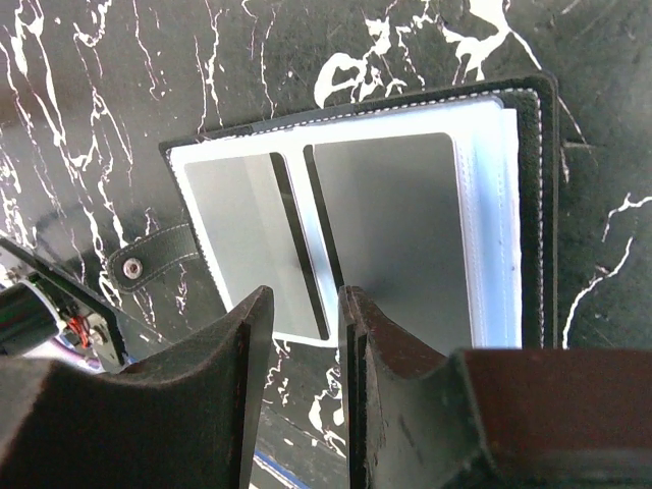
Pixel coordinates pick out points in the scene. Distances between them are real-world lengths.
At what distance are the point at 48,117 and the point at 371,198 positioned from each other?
0.749 ft

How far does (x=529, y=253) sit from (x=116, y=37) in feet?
0.631

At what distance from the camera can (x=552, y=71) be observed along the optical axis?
9.9 cm

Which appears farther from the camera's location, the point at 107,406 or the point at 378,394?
the point at 378,394

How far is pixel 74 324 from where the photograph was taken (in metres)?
0.384

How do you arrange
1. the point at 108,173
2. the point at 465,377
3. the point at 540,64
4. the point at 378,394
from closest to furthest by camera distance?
the point at 465,377 < the point at 378,394 < the point at 540,64 < the point at 108,173

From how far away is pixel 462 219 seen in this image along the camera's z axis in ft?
0.387

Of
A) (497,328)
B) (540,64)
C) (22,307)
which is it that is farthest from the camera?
(22,307)

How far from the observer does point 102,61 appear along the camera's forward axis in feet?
0.630

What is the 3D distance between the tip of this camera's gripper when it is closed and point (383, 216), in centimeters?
4.2

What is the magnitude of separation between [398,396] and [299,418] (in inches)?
8.41

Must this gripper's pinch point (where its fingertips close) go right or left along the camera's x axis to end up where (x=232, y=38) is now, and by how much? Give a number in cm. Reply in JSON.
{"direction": "left", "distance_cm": 2.6}

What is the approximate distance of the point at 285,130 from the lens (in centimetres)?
14.0

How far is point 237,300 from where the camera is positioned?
19.8 centimetres

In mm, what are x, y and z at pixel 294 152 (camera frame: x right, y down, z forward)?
(-11, -33, 139)

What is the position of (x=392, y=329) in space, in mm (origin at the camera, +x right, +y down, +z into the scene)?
(17, 20, 100)

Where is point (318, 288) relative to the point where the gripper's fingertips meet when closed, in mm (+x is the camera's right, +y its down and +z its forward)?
(5, 0, 16)

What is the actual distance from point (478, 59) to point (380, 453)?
0.099 meters

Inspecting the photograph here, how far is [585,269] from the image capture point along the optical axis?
0.378 feet

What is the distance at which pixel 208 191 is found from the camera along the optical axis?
173 millimetres

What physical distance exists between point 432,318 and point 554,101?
0.076 m

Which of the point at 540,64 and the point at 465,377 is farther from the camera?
the point at 540,64

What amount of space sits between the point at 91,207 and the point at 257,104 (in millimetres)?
178

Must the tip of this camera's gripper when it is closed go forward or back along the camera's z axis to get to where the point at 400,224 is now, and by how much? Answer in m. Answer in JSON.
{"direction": "back", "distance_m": 0.020}

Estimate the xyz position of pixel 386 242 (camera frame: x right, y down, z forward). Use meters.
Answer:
(0.020, -0.002, 0.136)

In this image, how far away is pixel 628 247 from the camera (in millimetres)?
107

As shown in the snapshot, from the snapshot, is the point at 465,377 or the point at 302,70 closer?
the point at 465,377
